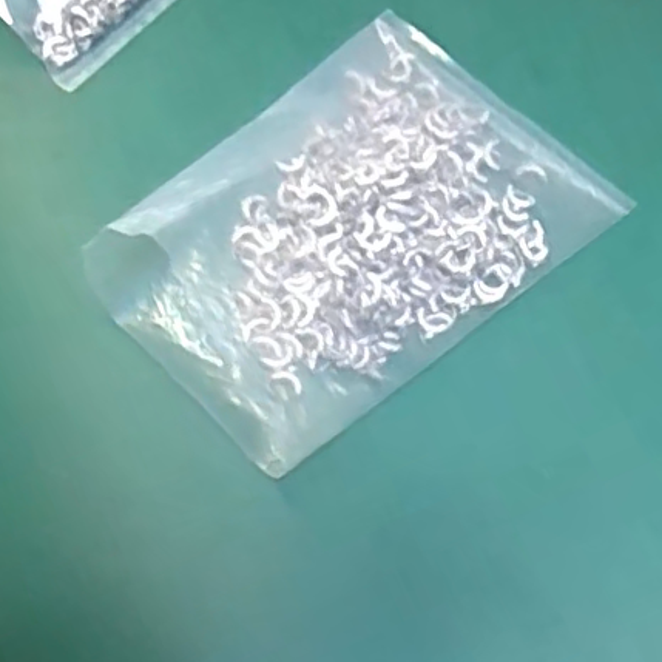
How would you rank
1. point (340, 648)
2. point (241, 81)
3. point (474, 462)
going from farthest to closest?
point (241, 81), point (474, 462), point (340, 648)

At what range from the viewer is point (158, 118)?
390 mm

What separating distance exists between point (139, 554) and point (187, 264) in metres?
0.12

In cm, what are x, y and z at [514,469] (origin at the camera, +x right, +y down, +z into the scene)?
(6.8, 5.2, 32.4)

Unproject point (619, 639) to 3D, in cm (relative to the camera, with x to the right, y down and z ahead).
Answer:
(10.0, 10.7, 30.1)

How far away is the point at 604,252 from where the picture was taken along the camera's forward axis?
0.37m

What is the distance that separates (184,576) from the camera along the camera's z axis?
29.7 cm

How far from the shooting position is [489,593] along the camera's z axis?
30.4 cm

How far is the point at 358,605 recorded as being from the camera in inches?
11.74

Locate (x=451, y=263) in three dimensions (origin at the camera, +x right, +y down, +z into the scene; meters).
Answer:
(0.048, -0.027, 0.349)

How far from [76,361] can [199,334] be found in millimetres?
51

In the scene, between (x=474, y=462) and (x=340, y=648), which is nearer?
(x=340, y=648)

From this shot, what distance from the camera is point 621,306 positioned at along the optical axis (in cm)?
35.8

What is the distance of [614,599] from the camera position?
0.31 meters

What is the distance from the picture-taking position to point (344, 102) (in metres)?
0.39

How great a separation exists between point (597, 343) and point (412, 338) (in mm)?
74

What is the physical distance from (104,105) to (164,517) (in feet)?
0.65

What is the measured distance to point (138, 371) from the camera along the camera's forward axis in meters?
0.34

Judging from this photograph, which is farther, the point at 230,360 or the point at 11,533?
the point at 230,360

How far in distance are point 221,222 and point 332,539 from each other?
5.55 inches

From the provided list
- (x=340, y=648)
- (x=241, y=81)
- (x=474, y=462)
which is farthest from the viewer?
(x=241, y=81)

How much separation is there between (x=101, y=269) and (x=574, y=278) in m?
0.20
